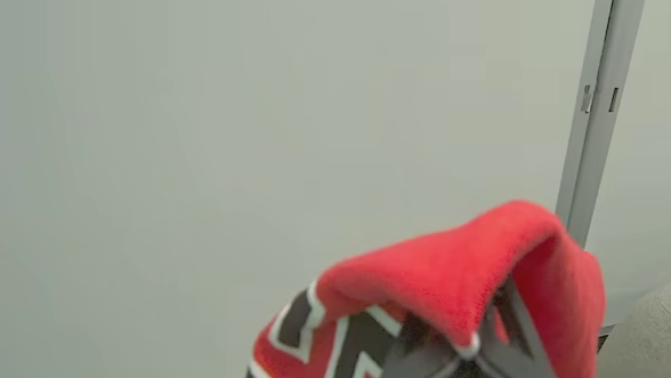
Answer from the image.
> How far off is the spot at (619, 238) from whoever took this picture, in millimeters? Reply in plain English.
822mm, roughly.
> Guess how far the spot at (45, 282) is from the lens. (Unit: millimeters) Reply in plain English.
Roughly 597mm from the viewpoint.
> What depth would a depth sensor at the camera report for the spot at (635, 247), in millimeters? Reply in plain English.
I'd say 838mm.
